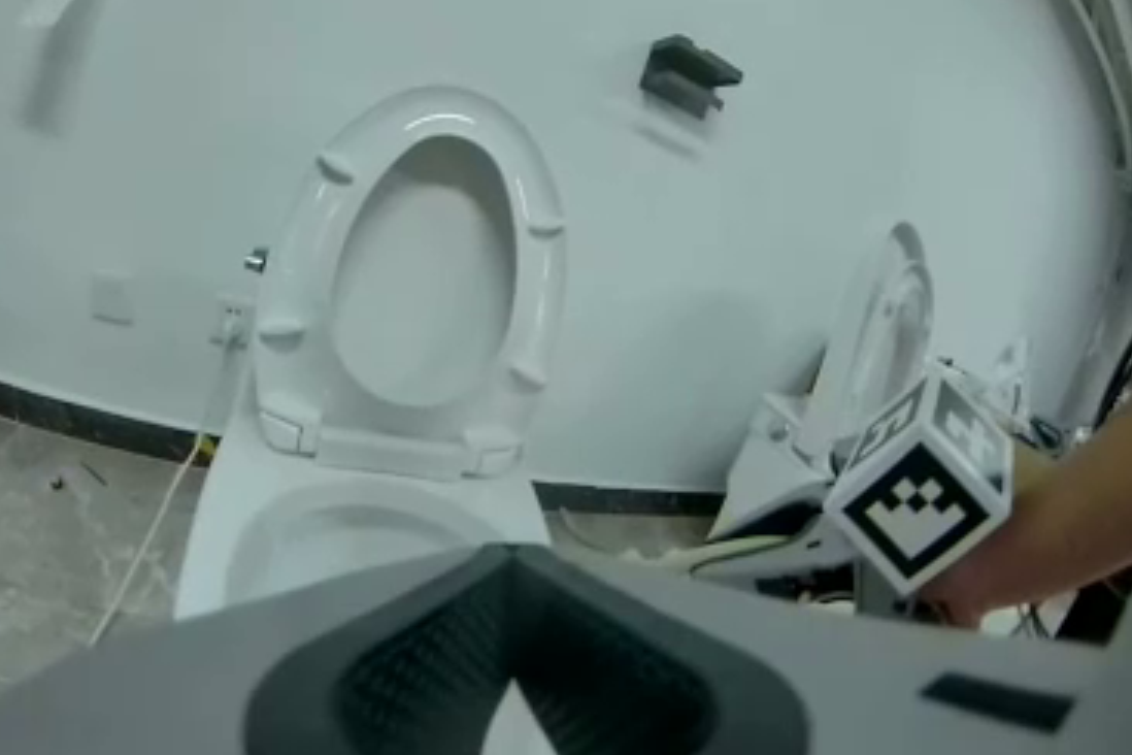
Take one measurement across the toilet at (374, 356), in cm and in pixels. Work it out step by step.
True span ≈ 35.0 cm
Endpoints: (251, 348), (550, 369)
Span in the image = √((550 − 251)² + (369 − 348)²) = 300 px
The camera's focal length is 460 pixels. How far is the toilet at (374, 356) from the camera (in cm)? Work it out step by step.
Distance from the camera = focal length × true span / span in the image = 460 × 35.0 / 300 = 53.7 cm
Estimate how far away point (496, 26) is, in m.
0.768
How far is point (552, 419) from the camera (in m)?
1.083
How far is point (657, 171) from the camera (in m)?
0.944
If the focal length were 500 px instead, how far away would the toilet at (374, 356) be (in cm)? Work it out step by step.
Distance from the camera = focal length × true span / span in the image = 500 × 35.0 / 300 = 58.3 cm
